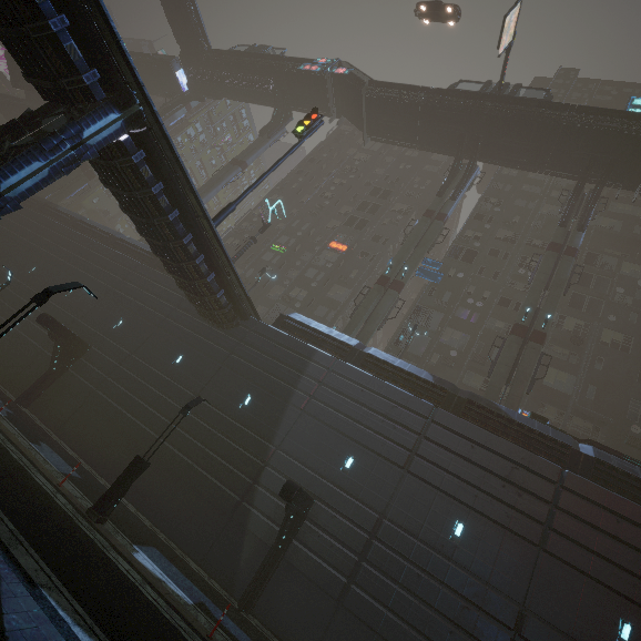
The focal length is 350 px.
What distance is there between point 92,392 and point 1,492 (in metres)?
12.3

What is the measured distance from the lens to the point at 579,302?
33.0m

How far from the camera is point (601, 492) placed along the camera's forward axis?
48.0 ft

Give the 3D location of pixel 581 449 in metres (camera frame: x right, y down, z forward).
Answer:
(12.65, 6.27, 16.68)

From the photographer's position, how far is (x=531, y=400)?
28.3 m

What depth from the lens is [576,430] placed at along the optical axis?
27349mm

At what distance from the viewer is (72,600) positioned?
7970 mm

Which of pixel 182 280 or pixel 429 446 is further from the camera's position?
pixel 182 280

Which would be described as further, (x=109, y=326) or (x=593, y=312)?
(x=593, y=312)

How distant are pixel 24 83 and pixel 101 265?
3929cm

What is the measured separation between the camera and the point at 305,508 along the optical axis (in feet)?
50.1

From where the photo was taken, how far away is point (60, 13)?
34.8 feet

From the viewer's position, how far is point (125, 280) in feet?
89.5

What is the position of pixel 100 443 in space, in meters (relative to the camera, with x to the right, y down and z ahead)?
(-12.29, 6.87, 19.84)

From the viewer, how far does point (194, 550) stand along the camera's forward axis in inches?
628

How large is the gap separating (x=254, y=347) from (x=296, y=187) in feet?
105

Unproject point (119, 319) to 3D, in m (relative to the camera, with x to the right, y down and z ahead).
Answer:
(-14.04, 0.00, 25.10)

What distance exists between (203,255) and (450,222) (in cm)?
5803

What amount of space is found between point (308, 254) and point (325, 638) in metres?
35.4

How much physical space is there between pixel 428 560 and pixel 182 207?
18.4m

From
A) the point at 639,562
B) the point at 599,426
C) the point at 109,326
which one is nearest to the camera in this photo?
the point at 639,562

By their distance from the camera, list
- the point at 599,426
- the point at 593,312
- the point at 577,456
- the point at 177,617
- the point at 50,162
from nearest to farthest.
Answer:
the point at 177,617 < the point at 50,162 < the point at 577,456 < the point at 599,426 < the point at 593,312

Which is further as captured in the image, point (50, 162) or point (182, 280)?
point (182, 280)
